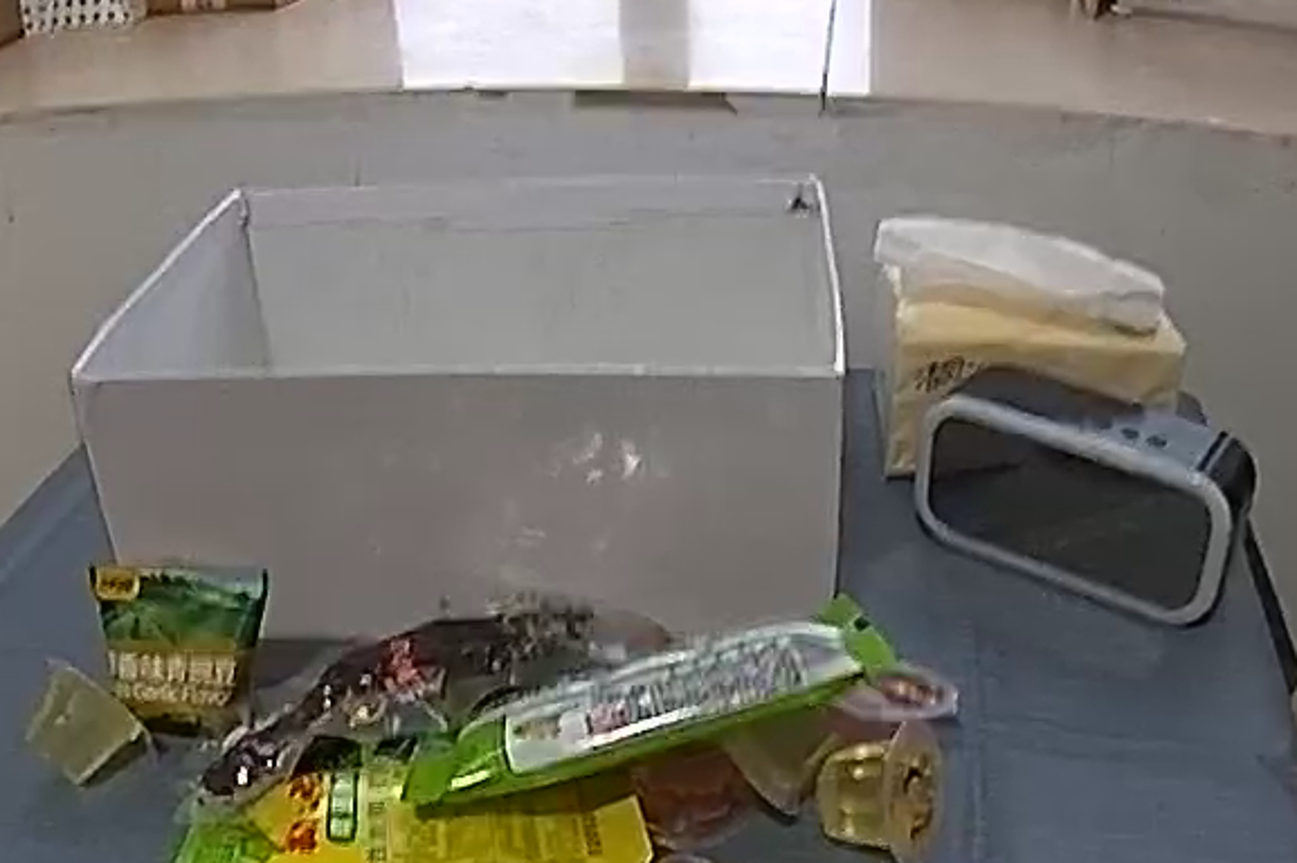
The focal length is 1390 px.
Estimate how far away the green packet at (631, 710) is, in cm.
42.7
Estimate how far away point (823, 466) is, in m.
0.469
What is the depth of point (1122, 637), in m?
0.507
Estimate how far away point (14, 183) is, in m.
0.861
